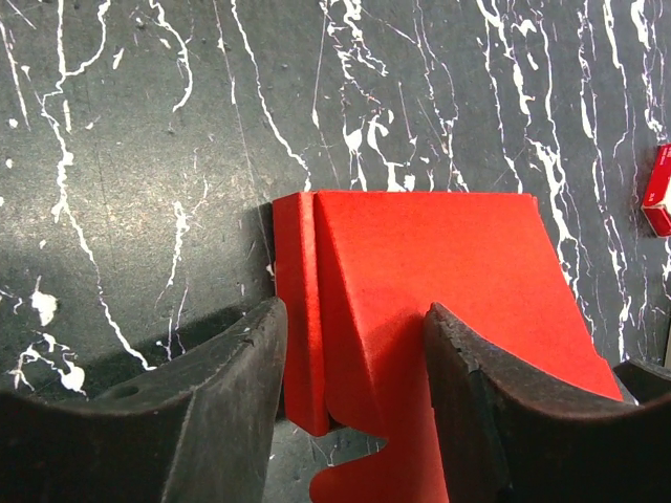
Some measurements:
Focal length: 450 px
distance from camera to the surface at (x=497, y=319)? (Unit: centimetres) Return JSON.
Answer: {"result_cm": 16.6}
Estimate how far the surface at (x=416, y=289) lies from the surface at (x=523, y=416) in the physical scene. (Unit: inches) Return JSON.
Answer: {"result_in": 3.7}
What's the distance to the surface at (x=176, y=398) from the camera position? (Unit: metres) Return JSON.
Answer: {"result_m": 0.070}
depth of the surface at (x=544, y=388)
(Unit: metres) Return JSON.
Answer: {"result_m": 0.075}
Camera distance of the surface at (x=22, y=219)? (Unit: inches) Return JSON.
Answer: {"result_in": 5.1}
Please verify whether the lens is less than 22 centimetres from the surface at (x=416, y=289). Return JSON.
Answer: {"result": true}
